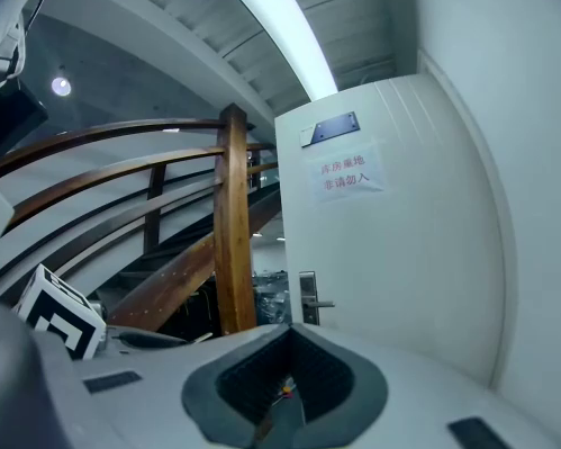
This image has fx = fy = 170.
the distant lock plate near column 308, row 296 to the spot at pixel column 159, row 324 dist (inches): 25.7
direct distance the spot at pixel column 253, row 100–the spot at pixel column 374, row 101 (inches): 34.5
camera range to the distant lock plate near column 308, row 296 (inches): 25.6
